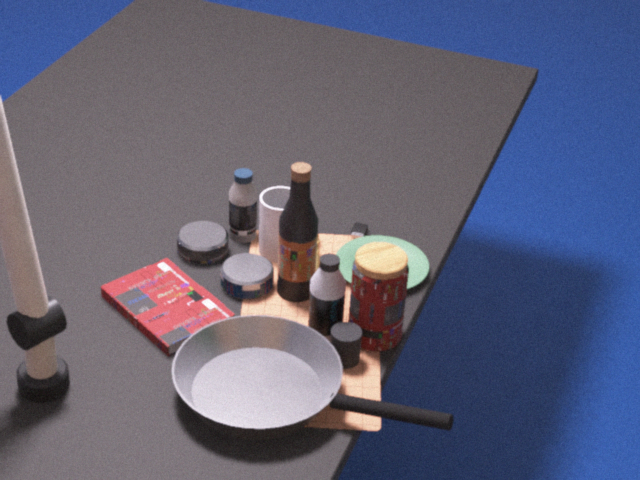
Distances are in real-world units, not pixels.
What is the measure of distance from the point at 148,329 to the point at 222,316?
11.4cm

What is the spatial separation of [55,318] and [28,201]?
0.52 m

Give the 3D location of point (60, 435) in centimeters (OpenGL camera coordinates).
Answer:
(-35.1, -26.5, -158.5)

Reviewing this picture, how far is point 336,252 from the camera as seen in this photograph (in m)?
1.94

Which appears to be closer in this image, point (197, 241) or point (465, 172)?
point (197, 241)

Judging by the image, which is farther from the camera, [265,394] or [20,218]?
[265,394]

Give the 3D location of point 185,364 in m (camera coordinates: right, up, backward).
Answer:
(-0.192, -0.178, -1.674)

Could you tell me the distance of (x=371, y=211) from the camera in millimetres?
2071

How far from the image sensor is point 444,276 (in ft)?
10.08

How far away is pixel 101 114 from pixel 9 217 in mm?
842

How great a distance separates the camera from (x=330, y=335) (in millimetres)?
1760

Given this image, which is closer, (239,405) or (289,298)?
(239,405)

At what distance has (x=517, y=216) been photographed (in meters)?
3.32

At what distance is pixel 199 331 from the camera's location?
1.71m

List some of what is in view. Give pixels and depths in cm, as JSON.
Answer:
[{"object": "jar", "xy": [379, 294], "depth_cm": 169.0}]

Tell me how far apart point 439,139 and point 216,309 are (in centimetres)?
70.3

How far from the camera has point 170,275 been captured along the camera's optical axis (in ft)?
6.09

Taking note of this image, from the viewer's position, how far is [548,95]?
393.8cm
